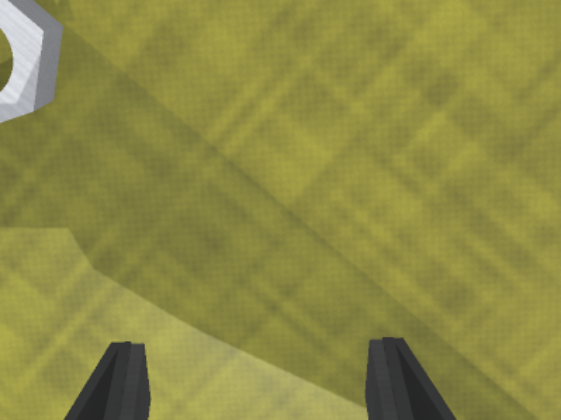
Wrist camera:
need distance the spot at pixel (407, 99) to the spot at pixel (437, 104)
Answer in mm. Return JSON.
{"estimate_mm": 8}
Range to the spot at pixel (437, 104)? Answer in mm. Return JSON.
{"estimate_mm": 202}
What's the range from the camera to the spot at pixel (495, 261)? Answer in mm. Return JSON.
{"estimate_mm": 213}
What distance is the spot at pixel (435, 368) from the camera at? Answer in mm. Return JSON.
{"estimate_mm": 222}
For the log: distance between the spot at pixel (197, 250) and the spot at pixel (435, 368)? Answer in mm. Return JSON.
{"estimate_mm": 71}
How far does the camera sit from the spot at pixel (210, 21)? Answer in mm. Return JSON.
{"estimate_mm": 196}
